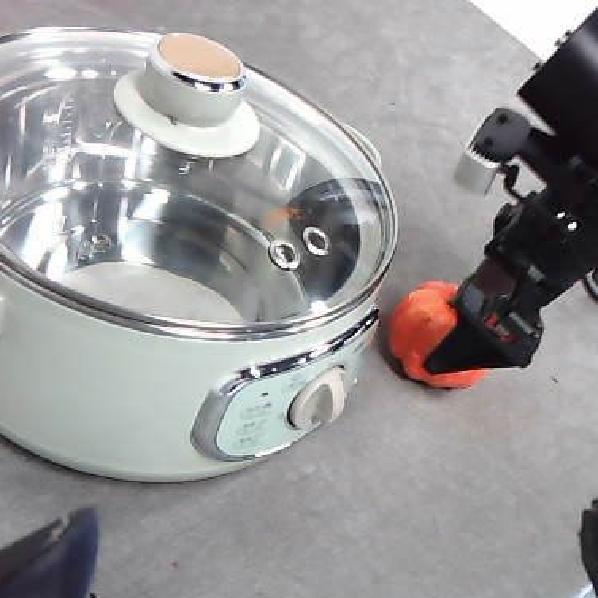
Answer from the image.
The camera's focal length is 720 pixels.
To get the orange pumpkin over to the pot at 153,237, would it have to go right or left in the image? -> left
Would moving the gripper ahead by 20 centimetres carry its fingertips past the orange pumpkin? -> no
